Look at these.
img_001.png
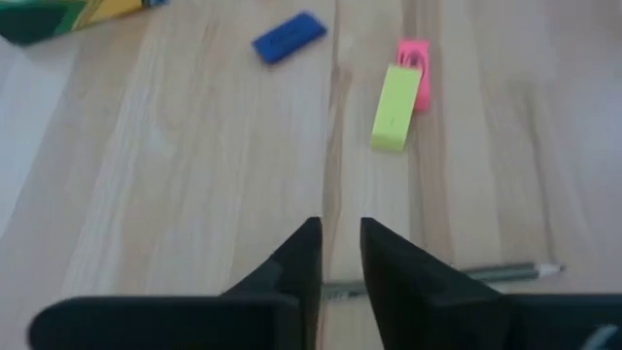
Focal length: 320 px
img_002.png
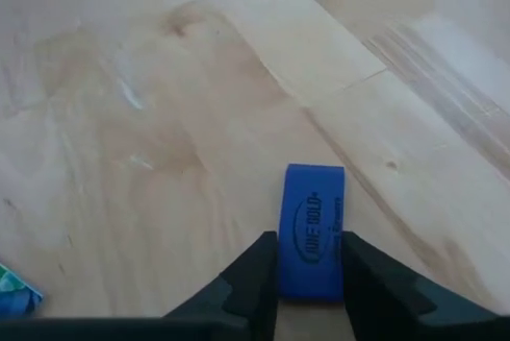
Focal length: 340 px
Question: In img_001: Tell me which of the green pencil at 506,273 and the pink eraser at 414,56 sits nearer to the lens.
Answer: the green pencil

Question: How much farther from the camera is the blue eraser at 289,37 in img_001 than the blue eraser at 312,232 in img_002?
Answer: 4.0 inches

